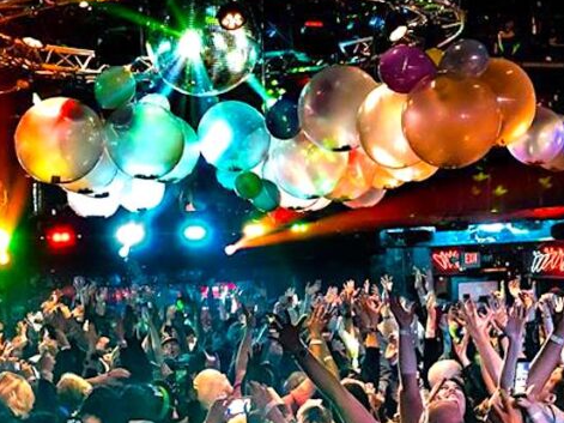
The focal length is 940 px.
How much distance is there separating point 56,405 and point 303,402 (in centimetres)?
144

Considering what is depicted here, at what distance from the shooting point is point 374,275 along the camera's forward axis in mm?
20776

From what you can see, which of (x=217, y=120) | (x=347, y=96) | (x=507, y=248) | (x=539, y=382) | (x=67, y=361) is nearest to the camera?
(x=539, y=382)

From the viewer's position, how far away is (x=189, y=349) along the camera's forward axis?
9421 millimetres

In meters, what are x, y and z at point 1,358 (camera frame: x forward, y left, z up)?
(8.10, 2.41, -1.27)

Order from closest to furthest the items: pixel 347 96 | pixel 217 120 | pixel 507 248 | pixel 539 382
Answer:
1. pixel 539 382
2. pixel 347 96
3. pixel 217 120
4. pixel 507 248

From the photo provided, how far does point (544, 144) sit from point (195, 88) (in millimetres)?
1819

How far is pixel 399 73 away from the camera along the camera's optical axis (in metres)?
3.80

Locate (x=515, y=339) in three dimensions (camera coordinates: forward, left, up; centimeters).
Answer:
(381, -96, -52)

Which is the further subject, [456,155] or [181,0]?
[181,0]

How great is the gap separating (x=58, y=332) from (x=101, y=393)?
4530 millimetres

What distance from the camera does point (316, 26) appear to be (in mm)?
5738

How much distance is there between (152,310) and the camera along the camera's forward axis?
1233cm

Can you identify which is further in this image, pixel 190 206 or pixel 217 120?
pixel 190 206

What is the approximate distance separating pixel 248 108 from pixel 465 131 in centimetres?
170

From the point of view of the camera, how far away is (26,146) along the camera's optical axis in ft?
13.7

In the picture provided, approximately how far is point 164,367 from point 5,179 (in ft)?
18.4

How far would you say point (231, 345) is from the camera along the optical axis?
8.74m

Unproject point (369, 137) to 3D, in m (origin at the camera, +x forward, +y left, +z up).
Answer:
(3.93, -0.37, 0.31)

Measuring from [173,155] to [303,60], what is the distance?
7.20 ft

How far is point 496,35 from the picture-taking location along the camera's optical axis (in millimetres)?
7310

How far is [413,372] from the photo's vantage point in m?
3.60
